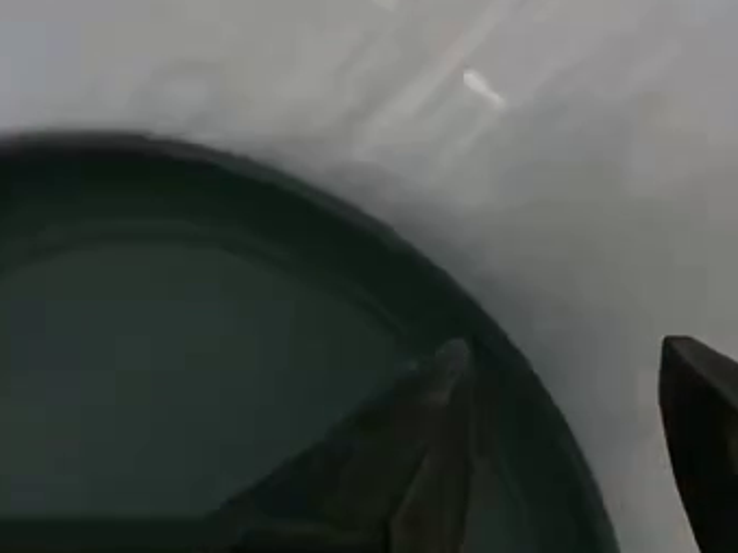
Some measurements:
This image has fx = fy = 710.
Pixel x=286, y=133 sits 183mm from the camera.
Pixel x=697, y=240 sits 164mm from the camera.
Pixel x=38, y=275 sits 193mm from the camera.
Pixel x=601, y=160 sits 167mm from the camera.
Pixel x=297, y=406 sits 183mm from the camera.
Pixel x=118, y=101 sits 192mm from the camera.
